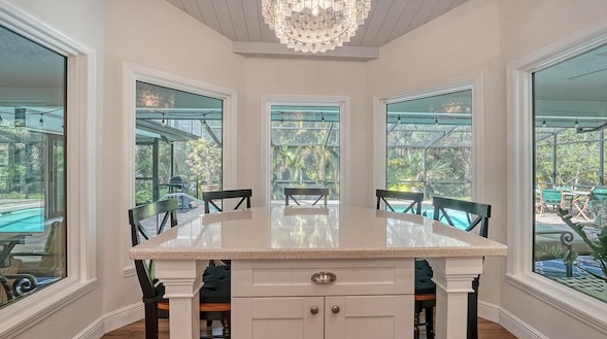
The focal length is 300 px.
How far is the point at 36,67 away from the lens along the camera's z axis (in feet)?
5.82

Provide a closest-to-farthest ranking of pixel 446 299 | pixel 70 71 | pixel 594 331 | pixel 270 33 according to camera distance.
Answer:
pixel 446 299 → pixel 594 331 → pixel 70 71 → pixel 270 33

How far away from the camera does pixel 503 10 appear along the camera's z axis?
7.66 ft

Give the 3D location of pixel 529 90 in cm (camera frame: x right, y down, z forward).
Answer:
(166, -58, 222)

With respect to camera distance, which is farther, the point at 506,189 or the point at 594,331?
the point at 506,189

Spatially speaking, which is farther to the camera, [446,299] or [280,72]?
[280,72]

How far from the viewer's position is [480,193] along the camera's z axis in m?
2.53

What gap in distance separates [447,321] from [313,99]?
2624 mm

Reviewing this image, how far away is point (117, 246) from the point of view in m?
2.29

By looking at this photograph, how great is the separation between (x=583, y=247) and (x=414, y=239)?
4.82 ft

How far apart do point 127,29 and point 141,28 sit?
0.12 m

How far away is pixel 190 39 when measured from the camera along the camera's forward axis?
277 cm

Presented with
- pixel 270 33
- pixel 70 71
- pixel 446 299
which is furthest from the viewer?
pixel 270 33

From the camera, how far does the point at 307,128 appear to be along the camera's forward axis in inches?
136

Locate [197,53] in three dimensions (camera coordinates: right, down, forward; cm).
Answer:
(-101, -111, 285)

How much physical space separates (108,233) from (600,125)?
11.0ft

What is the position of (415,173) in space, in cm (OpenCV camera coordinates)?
(118, 4, 314)

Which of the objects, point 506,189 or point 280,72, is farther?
point 280,72

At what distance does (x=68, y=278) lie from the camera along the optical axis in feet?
6.48

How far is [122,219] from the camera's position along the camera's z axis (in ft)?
7.57

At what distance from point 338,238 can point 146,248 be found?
0.75 metres

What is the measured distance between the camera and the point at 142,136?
8.38 ft

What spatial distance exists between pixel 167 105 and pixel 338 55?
5.98ft
